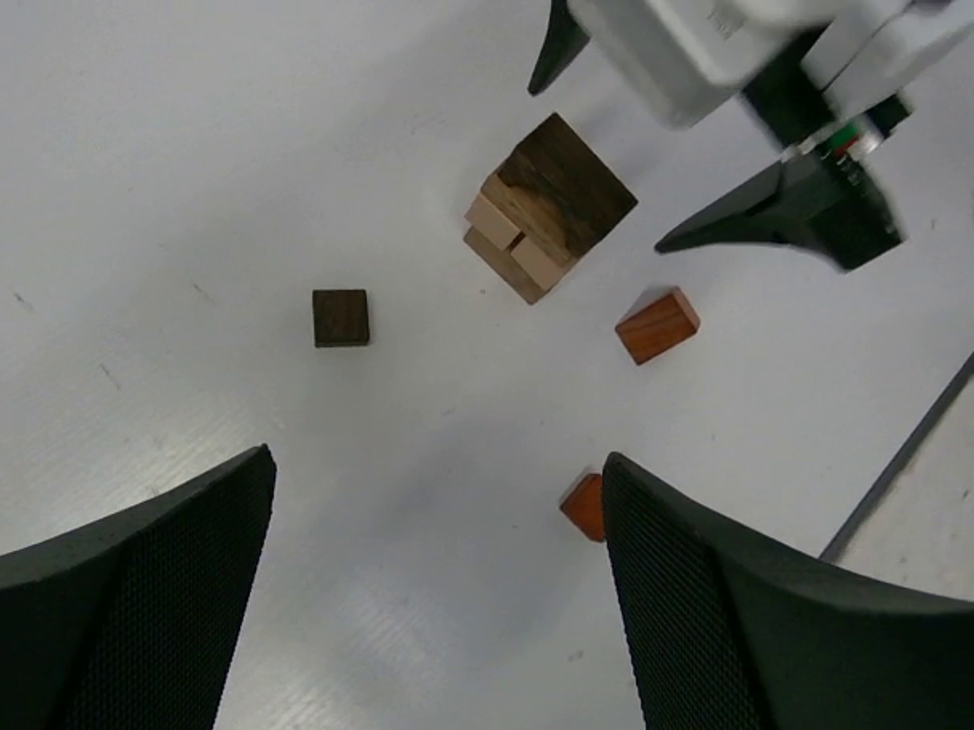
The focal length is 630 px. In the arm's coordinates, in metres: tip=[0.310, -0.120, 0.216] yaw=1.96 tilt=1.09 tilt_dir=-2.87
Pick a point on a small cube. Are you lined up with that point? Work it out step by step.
Small cube: at (338, 312)
Spot straight below the gripper: (363, 488)
Error right in the image ≈ -0.018 m
Error up in the image ≈ 0.095 m
Image right, in the arm's axes = (cos(yaw), sin(yaw)) = (cos(1.96), sin(1.96)) = (-0.379, 0.925)
Image up, in the arm's axes = (-sin(yaw), cos(yaw)) = (-0.925, -0.379)
Move = error right × image right + error up × image up = -0.018 × (-0.379, 0.925) + 0.095 × (-0.925, -0.379) = (-0.081, -0.053) m
Goal = tip + move = (0.310, -0.120) + (-0.081, -0.053) = (0.229, -0.173) m
Length of the move = √((-0.081)² + (-0.053)²) = 0.097 m
Lined up (within 0.02 m)? 0.097 ≥ 0.02, so no
